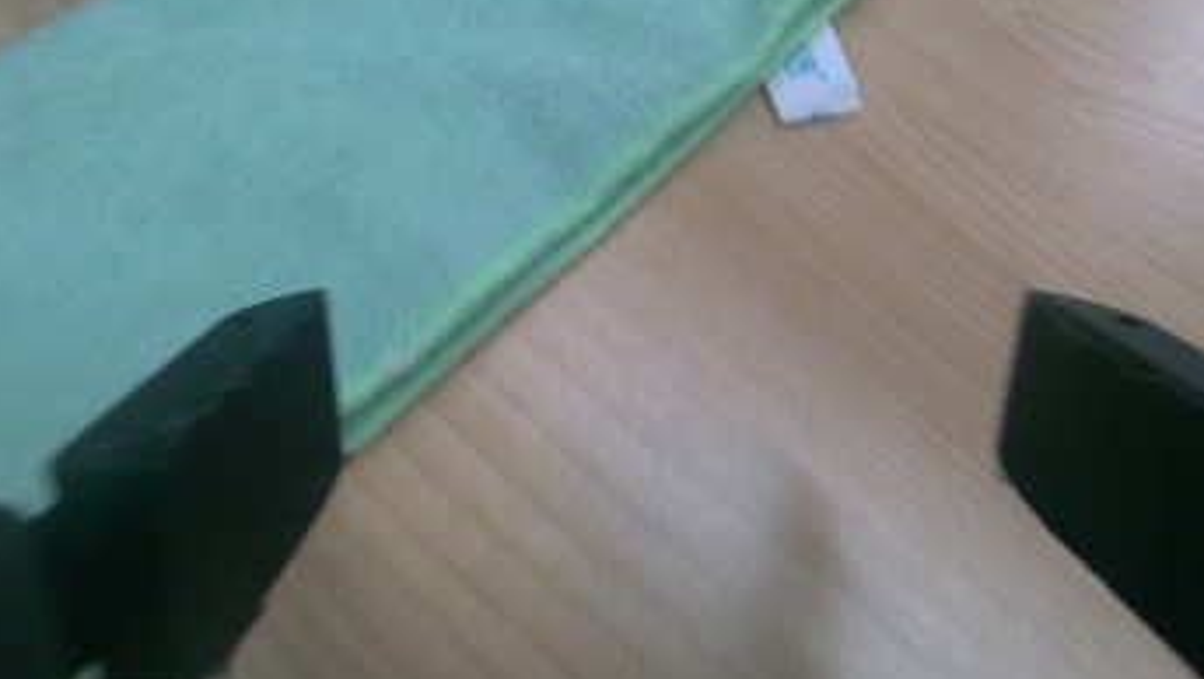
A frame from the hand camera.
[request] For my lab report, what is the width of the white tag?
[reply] 21 millimetres.
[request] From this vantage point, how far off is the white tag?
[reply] 178 millimetres.
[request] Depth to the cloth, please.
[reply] 170 millimetres.
